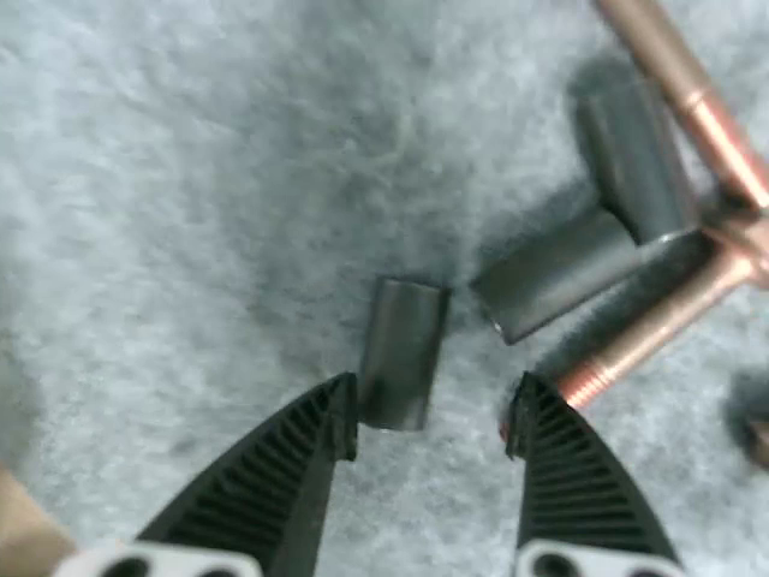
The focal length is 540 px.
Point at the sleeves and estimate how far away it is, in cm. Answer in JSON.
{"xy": [403, 354], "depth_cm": 12.3}
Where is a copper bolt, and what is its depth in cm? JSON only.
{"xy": [685, 75], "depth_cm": 11.6}
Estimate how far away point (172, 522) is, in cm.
7.9
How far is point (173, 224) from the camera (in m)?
0.14
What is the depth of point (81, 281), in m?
0.14
